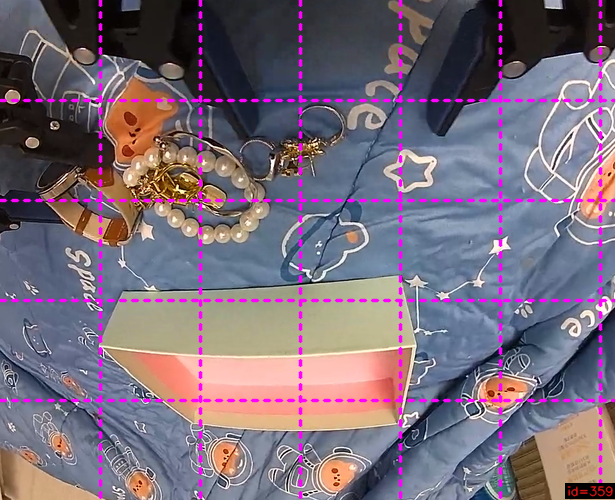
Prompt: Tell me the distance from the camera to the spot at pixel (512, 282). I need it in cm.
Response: 17.3 cm

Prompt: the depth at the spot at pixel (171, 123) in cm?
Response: 12.1 cm

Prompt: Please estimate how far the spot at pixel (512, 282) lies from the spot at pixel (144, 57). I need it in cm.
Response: 21.7 cm

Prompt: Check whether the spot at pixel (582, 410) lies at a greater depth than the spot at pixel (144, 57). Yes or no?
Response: yes

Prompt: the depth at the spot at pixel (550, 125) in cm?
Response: 10.0 cm

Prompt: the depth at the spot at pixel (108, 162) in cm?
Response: 13.2 cm

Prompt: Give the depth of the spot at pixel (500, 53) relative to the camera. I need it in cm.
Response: 5.9 cm

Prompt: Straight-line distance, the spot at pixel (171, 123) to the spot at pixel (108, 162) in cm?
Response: 4.3 cm

